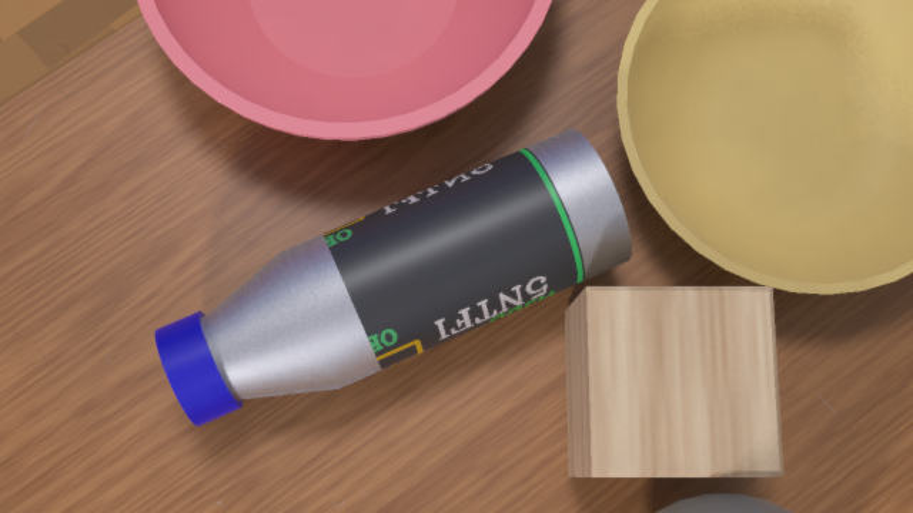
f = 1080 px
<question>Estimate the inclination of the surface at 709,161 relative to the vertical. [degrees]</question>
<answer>About 90°</answer>
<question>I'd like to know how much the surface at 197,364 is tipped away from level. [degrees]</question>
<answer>About 5°</answer>
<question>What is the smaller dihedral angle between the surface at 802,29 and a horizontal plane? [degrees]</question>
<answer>About 26°</answer>
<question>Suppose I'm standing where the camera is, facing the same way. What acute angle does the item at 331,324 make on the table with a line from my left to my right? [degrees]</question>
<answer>About 24°</answer>
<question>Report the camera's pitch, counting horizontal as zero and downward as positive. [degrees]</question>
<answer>About 79°</answer>
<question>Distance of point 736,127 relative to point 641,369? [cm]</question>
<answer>About 10.2 centimeters</answer>
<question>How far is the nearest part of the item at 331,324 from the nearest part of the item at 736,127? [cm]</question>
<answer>About 1.1 centimeters</answer>
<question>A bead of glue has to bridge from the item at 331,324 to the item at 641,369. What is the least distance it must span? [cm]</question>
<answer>About 0.4 centimeters</answer>
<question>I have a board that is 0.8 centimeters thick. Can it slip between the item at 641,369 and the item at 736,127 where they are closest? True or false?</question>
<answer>False</answer>
